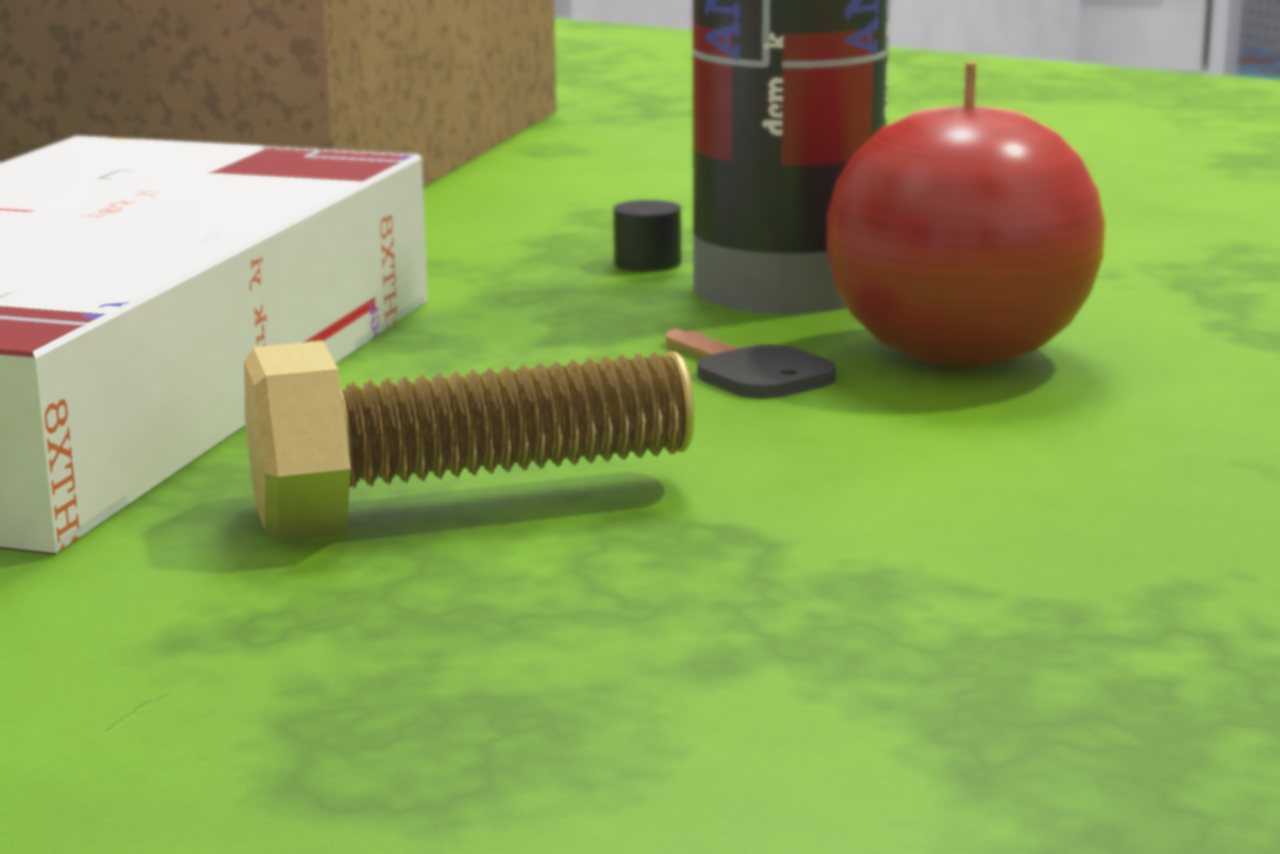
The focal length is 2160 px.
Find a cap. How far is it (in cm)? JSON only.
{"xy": [647, 235], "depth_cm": 56.1}
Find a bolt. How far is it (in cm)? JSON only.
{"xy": [441, 425], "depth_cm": 39.1}
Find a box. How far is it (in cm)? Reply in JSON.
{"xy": [175, 304], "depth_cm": 41.5}
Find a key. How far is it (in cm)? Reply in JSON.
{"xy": [754, 366], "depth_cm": 47.4}
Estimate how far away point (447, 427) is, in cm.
39.1
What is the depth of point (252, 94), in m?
0.595
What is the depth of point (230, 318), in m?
0.437
